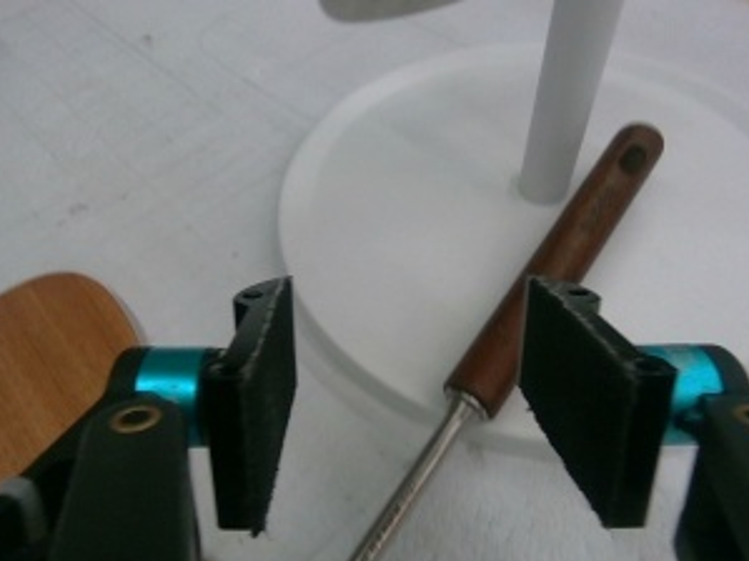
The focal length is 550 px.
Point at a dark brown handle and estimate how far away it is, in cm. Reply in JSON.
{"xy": [484, 374], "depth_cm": 15.0}
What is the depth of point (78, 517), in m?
0.052
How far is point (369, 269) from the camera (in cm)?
19.5
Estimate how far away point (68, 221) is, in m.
0.241
